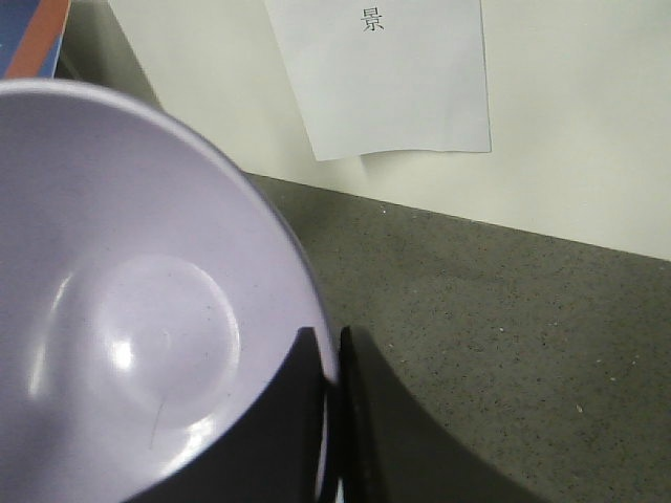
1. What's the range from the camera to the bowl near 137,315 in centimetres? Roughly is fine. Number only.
16
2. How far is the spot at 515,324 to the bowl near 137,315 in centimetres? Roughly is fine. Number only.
44
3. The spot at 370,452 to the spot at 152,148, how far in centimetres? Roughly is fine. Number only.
9
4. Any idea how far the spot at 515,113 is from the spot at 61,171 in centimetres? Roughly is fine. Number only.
46
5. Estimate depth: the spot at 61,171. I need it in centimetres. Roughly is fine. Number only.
14
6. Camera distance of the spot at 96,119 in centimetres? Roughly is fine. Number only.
12
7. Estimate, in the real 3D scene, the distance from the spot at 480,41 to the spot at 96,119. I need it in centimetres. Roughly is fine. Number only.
43
